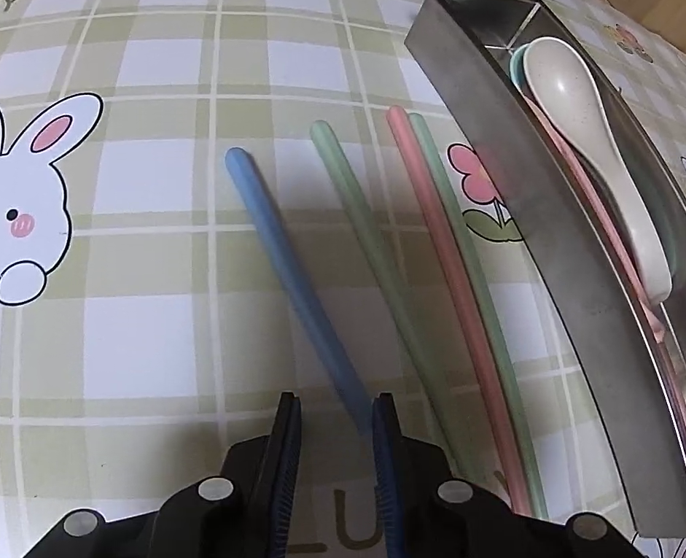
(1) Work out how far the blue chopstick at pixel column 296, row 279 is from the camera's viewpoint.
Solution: That's 14.6 cm.
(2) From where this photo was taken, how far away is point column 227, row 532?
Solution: Somewhere near 7.0 cm.
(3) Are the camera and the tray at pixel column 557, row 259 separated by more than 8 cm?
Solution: yes
